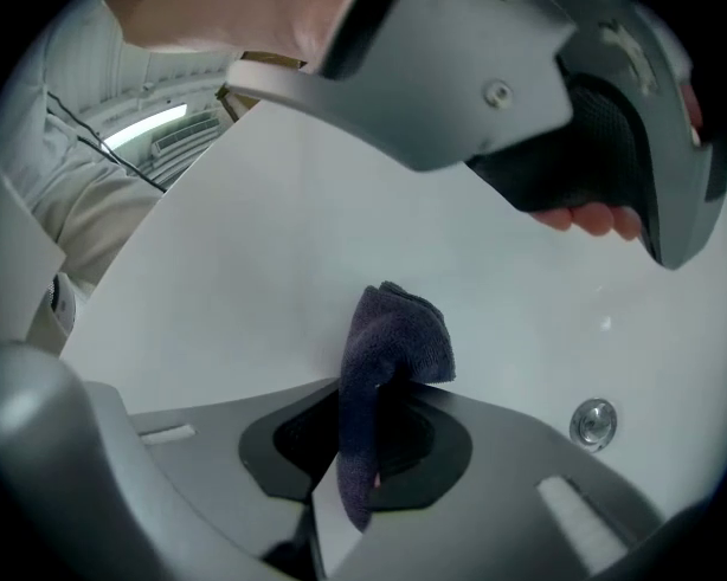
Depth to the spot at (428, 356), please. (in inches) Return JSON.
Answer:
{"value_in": 3.6}
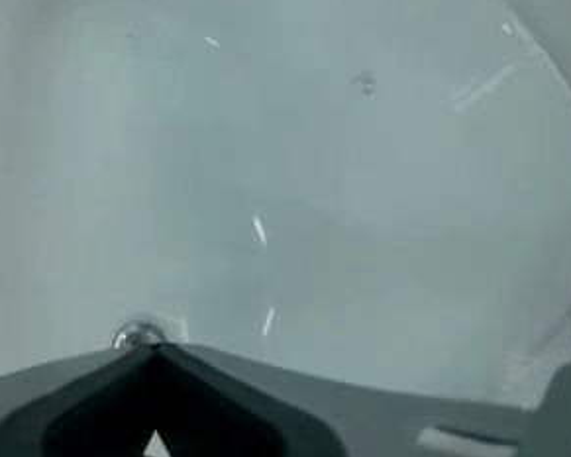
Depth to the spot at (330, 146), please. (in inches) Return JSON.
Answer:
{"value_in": 17.2}
